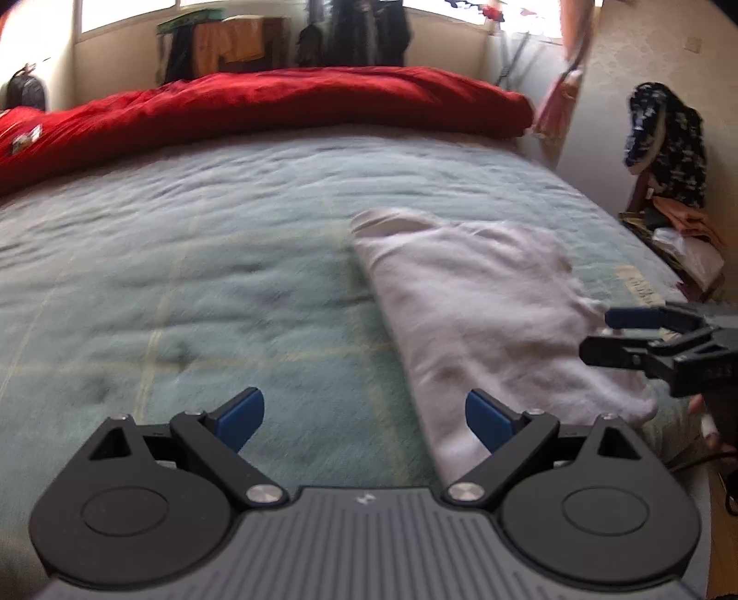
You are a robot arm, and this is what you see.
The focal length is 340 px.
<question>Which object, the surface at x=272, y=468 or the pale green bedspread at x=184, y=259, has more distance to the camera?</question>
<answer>pale green bedspread at x=184, y=259</answer>
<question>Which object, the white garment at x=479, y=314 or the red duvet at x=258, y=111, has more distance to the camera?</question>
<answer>red duvet</answer>
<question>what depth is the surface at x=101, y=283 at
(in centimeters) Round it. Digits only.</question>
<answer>27</answer>
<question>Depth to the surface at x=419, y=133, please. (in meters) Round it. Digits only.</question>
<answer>0.73</answer>
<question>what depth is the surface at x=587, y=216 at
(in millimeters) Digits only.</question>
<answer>524</answer>
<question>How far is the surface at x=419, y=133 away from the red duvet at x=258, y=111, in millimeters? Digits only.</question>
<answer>371</answer>
